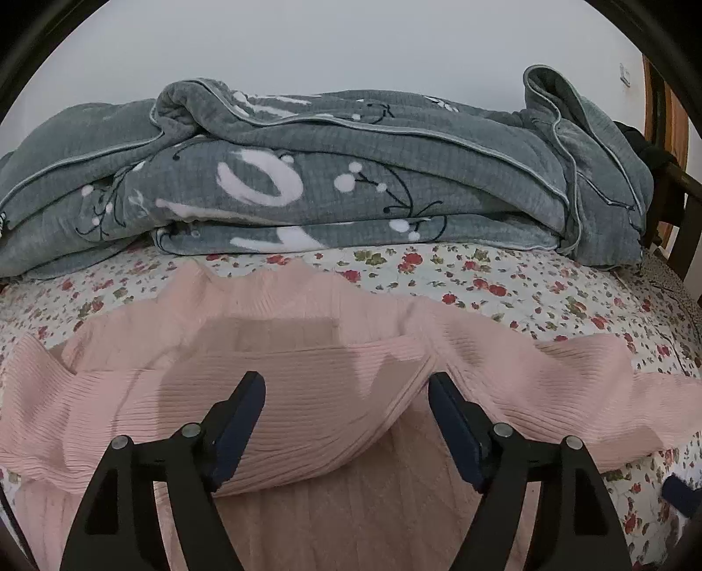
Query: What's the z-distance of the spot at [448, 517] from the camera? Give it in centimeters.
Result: About 9.2 centimeters.
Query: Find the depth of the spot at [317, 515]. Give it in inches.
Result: The camera is 3.8 inches from the spot at [317, 515].
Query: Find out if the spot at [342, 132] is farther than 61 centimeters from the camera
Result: No
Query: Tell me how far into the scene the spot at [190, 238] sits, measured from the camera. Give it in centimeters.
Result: 27.9 centimeters, roughly.
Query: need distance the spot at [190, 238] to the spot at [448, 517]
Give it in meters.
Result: Roughly 0.351 meters.
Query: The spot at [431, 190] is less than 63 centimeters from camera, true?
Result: Yes
